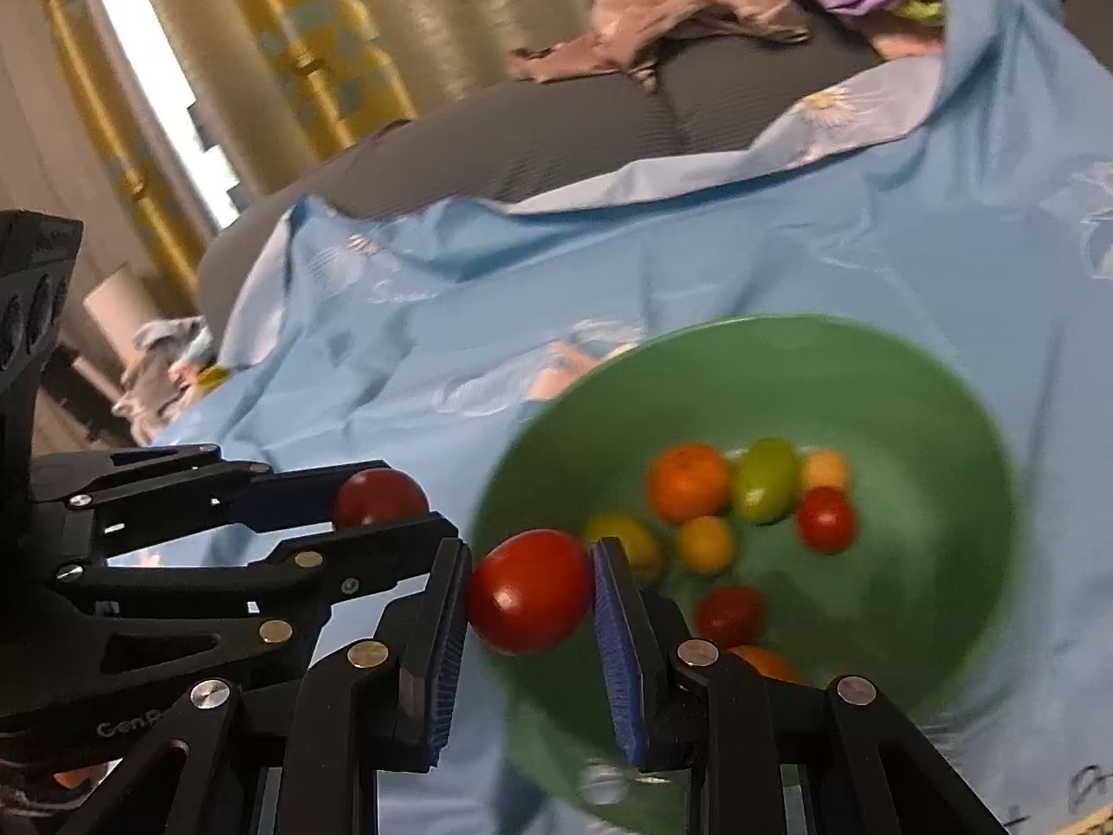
If the red tomato located at (530,593) were picked up and set down at the green bowl located at (905,605), which way would it have moved across the image: left or right?
right
Is the red tomato located at (530,593) narrow enough for the fingers, given they open to 1 centimeter? Write 1 for yes and 0 for no.
0
Would carrying the red tomato located at (530,593) to the green bowl located at (905,605) move it farther from the camera or closer to the camera?
farther
